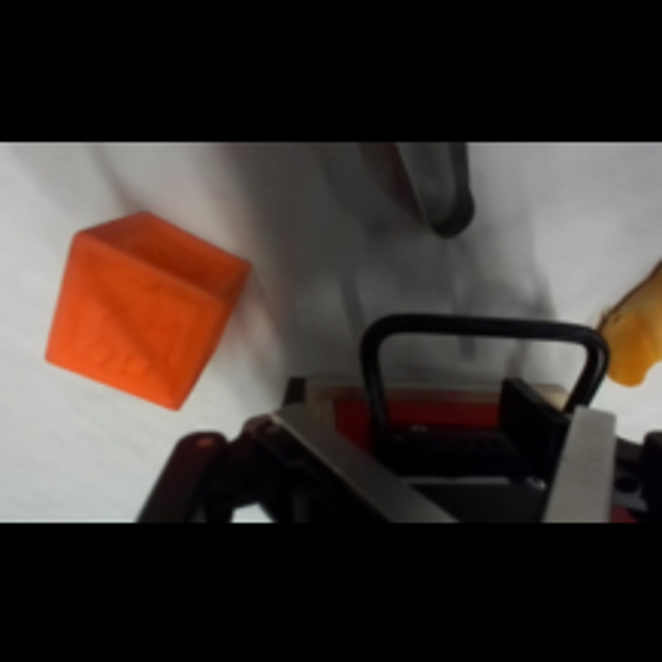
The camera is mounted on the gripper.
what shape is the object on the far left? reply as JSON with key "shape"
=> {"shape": "cube"}
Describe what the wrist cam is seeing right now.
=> The gripper's metal-faced fingers are at the bottom, next to a black loop-shaped handle with something red behind it. A block sits on a whitish surface at the left, and a yellow-orange item is cut off at the right edge. A dark rounded strip pokes in from the top, and black bars fill the top and bottom of the frame.
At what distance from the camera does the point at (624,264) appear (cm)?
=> 18.5
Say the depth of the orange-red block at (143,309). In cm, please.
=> 13.8
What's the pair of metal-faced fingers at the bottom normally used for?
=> They're for gripping and picking up objects.
